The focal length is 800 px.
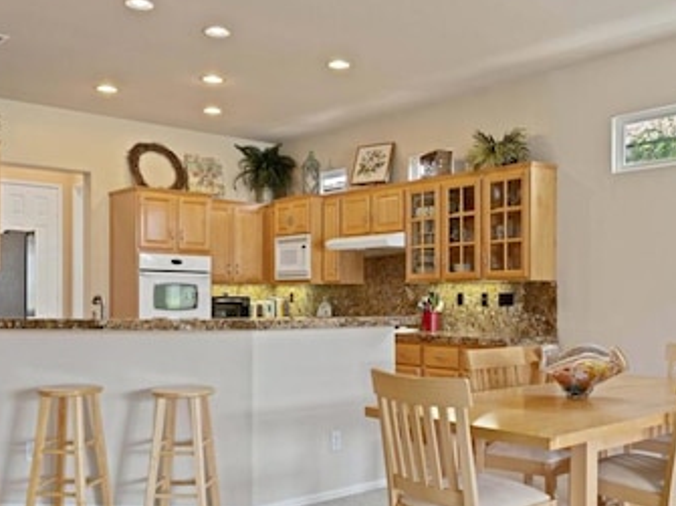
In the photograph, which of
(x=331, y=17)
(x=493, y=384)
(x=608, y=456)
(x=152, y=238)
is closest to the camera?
(x=608, y=456)

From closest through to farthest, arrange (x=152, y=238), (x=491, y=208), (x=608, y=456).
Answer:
(x=608, y=456) → (x=491, y=208) → (x=152, y=238)

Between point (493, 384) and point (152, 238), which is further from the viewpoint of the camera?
point (152, 238)

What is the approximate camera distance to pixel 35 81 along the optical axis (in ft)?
20.7

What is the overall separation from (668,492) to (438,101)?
15.1ft

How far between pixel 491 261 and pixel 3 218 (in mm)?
4410

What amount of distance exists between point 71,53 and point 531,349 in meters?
3.69

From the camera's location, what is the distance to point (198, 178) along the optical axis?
8005 mm

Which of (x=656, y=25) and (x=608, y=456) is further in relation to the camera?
(x=656, y=25)

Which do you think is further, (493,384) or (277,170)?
(277,170)

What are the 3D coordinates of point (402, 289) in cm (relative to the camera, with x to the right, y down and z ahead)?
(59, 33, 722)

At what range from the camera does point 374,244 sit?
22.5ft

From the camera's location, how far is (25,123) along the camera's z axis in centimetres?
697

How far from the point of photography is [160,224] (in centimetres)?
722

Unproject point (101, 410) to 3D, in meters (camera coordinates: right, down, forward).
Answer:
(-1.22, 0.82, 4.15)

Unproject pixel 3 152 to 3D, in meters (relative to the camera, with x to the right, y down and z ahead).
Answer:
(-2.78, -0.83, 6.88)

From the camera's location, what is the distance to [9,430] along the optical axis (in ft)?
13.9

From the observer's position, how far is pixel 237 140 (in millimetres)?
8345

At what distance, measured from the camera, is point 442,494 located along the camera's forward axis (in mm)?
2568

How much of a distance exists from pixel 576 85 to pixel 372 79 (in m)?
1.52

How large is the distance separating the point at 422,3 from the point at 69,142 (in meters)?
3.88

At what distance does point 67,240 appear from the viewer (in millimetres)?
7695

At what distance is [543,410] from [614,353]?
0.60 meters
